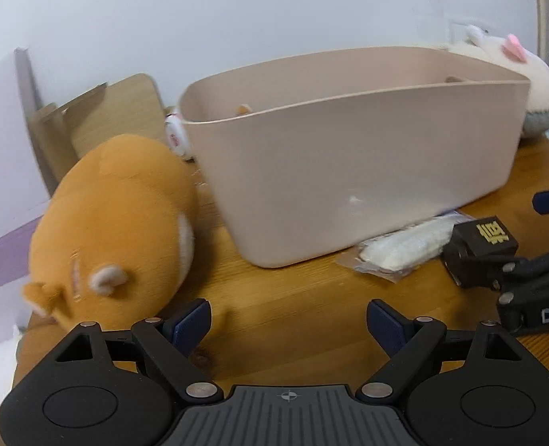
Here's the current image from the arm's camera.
Input: Is the beige plastic container at pixel (354, 162) more in the foreground than the wooden table at pixel (290, 290)?
Output: yes
Input: Give me the range from the camera to the orange plush at pixel (118, 226).
Output: Approximately 150 mm.
Input: If you measured from the camera, how much farther would the surface at (472, 77) be than the surface at (107, 231)?
Output: The surface at (472, 77) sits 96 mm further back.
Input: hey which is further back, the surface at (264, 276) or the surface at (130, 43)
Output: The surface at (130, 43) is more distant.
